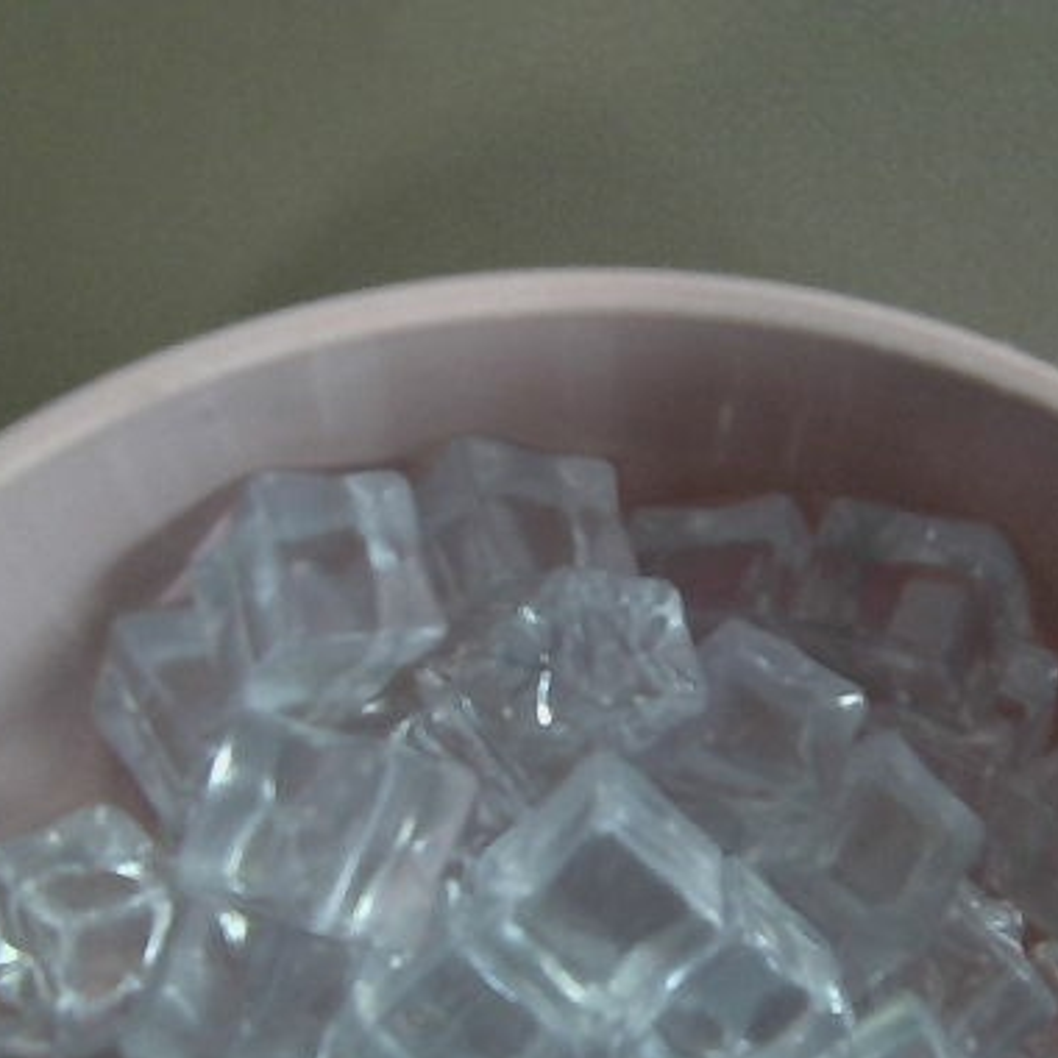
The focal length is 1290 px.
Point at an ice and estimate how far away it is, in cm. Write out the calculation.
Location: (76, 903)
Opposite edges: (66, 1044), (81, 811)
Span in the image = sqrt((81 - 66)^2 + (1044 - 811)^2) = 233 px
Actual span: about 2.9 cm
Distance = focal length * actual span / span in the image = 1290 * 2.9 / 233 = 16.1 cm
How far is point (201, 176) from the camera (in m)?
0.20
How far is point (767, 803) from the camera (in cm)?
16.2
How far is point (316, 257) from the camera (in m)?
0.20
